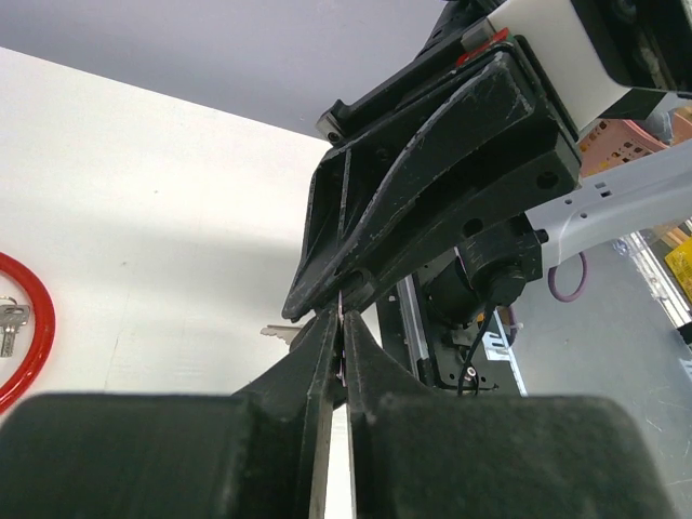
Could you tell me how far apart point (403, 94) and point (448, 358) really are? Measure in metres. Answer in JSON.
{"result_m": 0.323}
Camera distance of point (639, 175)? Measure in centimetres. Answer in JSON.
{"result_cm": 35.3}
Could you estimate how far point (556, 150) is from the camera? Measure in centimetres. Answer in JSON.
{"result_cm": 14.7}
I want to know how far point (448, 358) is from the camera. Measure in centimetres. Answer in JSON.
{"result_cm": 43.8}
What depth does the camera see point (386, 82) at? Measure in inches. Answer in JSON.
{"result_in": 7.1}
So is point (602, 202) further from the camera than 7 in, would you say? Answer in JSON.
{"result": true}
